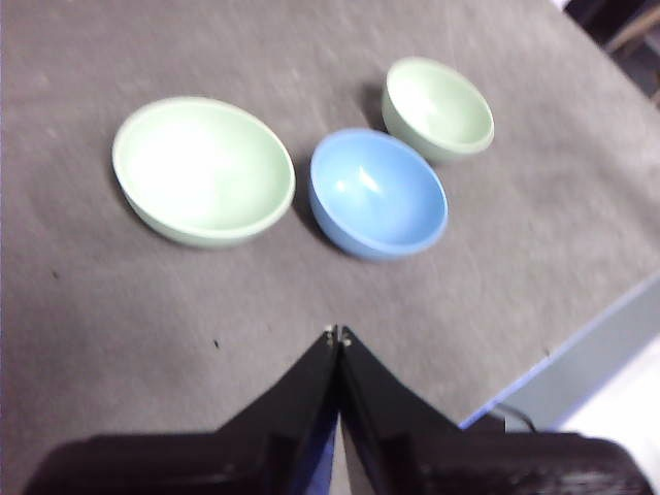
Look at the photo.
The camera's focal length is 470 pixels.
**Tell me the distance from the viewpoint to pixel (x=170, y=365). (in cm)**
About 33.7 cm

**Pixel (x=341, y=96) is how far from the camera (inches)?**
About 22.0 in

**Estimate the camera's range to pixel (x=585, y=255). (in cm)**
About 57.5 cm

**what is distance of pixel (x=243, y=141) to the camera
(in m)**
About 0.422 m

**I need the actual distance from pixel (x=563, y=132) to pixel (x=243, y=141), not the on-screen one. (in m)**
About 0.515 m

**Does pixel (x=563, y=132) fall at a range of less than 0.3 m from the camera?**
No

